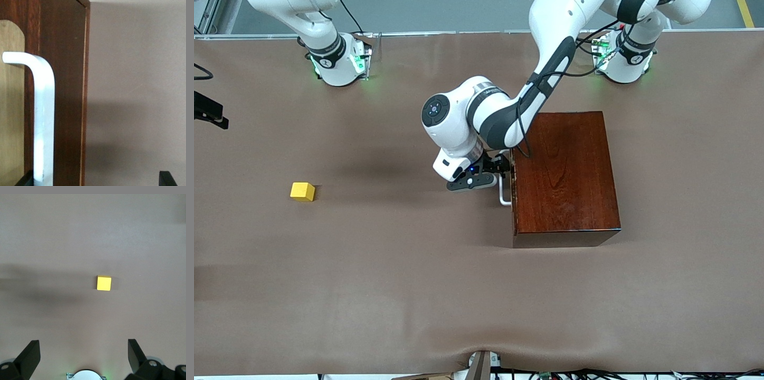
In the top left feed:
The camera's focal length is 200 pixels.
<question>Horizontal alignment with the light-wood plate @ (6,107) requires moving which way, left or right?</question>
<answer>left</answer>
